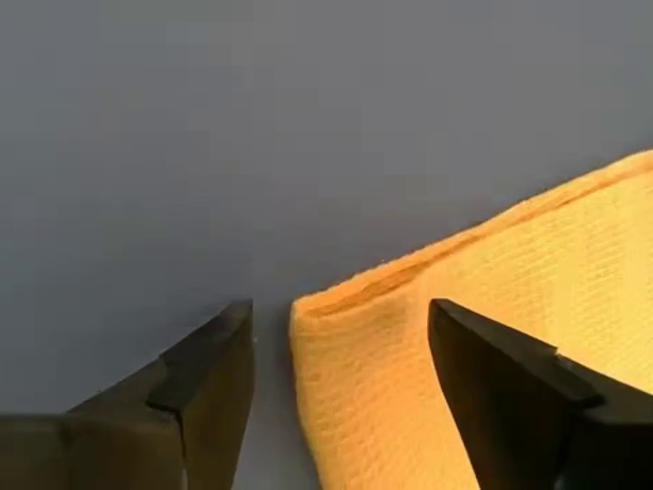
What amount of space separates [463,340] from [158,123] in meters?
0.082

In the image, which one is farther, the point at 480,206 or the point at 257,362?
the point at 480,206

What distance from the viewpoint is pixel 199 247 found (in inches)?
4.18

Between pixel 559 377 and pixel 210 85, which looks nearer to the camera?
pixel 559 377

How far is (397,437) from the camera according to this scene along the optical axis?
0.438 feet

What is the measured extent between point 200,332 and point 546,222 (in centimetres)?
13.1

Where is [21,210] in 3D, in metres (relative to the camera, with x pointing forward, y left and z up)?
(0.088, 0.064, 0.007)

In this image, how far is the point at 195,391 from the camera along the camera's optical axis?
0.062 m

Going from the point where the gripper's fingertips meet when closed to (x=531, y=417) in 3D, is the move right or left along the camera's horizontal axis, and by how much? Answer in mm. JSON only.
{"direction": "right", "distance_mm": 27}

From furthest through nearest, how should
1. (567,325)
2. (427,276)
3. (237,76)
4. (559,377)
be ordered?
(567,325)
(427,276)
(237,76)
(559,377)

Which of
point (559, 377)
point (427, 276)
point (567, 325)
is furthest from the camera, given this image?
point (567, 325)

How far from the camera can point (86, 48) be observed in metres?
0.093

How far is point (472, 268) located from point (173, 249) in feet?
0.311

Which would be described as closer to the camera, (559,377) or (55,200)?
(559,377)

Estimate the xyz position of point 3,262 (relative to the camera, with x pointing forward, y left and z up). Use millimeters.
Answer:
(87, 67, -4)

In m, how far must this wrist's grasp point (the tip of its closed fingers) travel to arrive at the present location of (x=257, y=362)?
0.025

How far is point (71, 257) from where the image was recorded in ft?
0.305

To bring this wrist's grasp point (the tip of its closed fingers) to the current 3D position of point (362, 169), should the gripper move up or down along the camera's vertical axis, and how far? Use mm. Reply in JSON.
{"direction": "up", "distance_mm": 42}

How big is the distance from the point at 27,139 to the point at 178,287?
0.148 ft

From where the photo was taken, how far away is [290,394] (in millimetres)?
120

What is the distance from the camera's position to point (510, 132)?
6.10 inches

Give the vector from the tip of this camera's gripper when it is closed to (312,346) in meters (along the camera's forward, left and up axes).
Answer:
(0.008, 0.007, -0.007)

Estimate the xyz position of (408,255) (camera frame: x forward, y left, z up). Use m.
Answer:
(0.136, -0.025, -0.003)

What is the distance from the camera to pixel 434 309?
10.8 centimetres

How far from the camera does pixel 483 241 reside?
0.486 feet

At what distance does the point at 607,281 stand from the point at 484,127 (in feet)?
0.271
